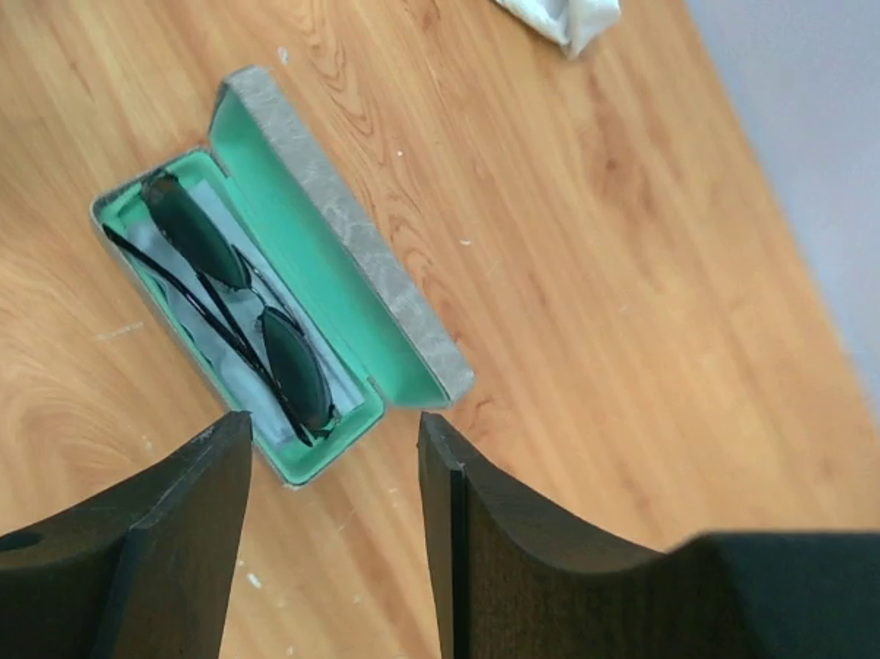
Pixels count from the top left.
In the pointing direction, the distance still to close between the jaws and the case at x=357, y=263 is ten centimetres.
